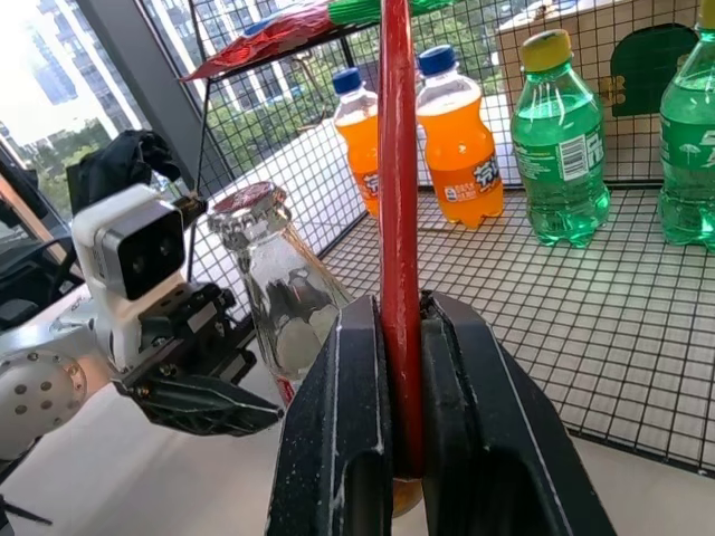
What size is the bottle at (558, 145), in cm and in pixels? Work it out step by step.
Real size ≈ 14.7 cm
Edges: (549, 31), (566, 239)
Size in the image = √((566 - 549)² + (239 - 31)²) = 209 px
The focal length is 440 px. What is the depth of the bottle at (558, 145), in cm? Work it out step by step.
Distance from the camera = focal length × real size / size in the image = 440 × 14.7 / 209 = 30.9 cm
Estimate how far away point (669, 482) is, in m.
0.19
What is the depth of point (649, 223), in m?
0.32
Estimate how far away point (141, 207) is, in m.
0.22
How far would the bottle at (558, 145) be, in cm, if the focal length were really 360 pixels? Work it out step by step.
Distance from the camera = focal length × real size / size in the image = 360 × 14.7 / 209 = 25.3 cm
